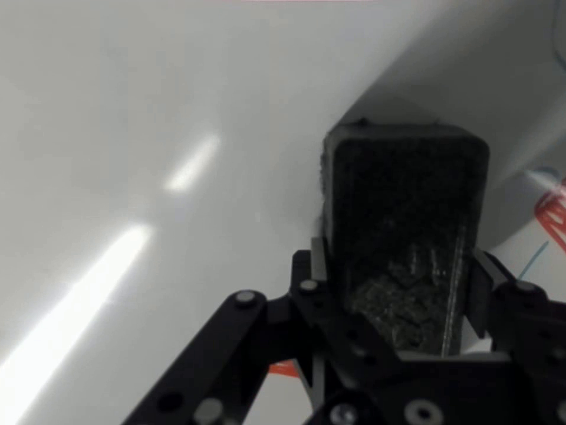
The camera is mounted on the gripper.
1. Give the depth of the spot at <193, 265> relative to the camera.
Looking through the camera, the spot at <193, 265> is about 17.6cm away.
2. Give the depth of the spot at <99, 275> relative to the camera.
Looking through the camera, the spot at <99, 275> is about 17.9cm away.
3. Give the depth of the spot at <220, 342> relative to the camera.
Looking through the camera, the spot at <220, 342> is about 10.1cm away.
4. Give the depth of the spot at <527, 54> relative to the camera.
Looking through the camera, the spot at <527, 54> is about 13.9cm away.
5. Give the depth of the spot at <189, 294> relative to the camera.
Looking through the camera, the spot at <189, 294> is about 18.1cm away.
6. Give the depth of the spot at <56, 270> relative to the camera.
Looking through the camera, the spot at <56, 270> is about 17.8cm away.
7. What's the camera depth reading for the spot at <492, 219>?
Looking through the camera, the spot at <492, 219> is about 16.4cm away.
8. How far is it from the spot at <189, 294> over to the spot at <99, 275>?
The actual distance between the spot at <189, 294> and the spot at <99, 275> is close to 3.8cm.
